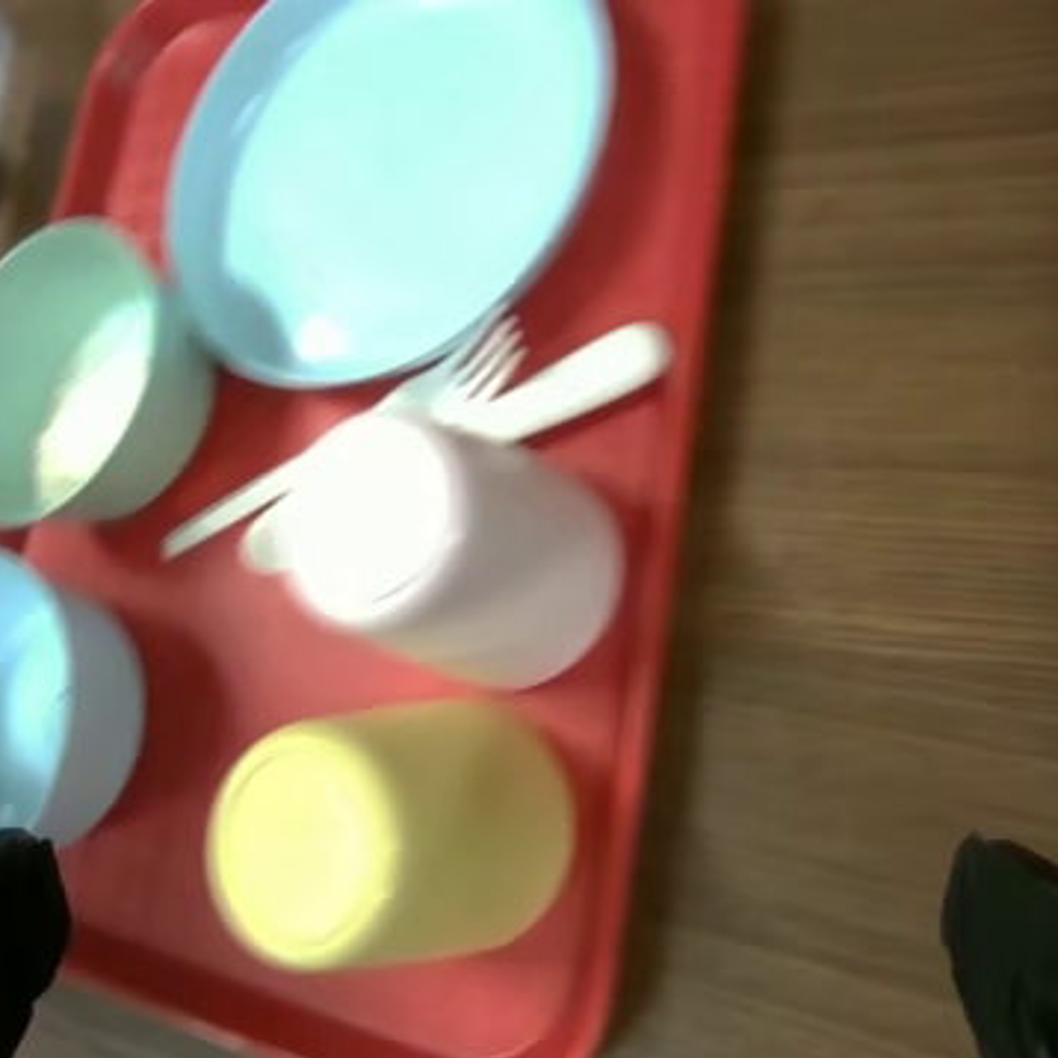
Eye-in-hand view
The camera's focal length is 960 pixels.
Would a person carrying the white cup at <450, 545> over to the red tray at <249, 669> have to move it toward the right or the left side of the photo?
(1) right (2) left
=> 2
If the yellow cup at <391, 814> stays put, does the red tray at <249, 669> need a nudge closer to the camera or farther from the camera to meet it?
(1) farther (2) closer
=> 2
Pick down or up: on screen, which way is the red tray at <249, 669> from the plate at <391, 143>?
(1) down (2) up
=> 1
For reaching the white cup at <450, 545>, does the plate at <391, 143> go up or down in the picture?
(1) up (2) down
=> 2
